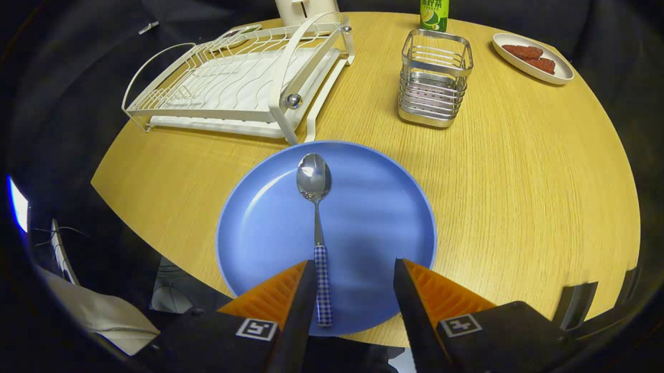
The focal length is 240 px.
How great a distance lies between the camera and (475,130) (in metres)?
0.241

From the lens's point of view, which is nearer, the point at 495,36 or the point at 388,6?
the point at 495,36

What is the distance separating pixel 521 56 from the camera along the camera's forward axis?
11.25 inches

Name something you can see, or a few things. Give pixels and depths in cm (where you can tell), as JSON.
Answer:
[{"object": "metal wire basket", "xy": [434, 77]}, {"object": "blue plate", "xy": [378, 212], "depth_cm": 21.0}, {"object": "steel spoon", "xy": [315, 190], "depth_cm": 22.9}, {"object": "white wire dish rack", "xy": [242, 81]}]

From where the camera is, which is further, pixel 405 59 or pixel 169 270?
pixel 169 270

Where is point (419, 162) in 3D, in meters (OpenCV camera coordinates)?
(0.092, -0.029, 0.237)

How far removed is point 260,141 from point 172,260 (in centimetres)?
22.0

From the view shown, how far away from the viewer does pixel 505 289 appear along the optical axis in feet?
0.488

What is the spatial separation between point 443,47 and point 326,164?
1.252ft

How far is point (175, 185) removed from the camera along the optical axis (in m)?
0.297

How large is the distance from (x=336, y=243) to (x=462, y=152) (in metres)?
0.174

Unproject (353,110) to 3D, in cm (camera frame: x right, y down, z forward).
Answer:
(2.8, -11.6, 29.6)

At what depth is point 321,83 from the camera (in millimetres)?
329

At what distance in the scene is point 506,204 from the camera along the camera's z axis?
0.189 m

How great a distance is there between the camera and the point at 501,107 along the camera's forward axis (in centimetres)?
24.9

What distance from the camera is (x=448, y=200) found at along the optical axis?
0.208 metres

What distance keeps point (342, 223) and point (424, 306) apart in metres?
0.134

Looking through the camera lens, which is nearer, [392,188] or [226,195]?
[392,188]
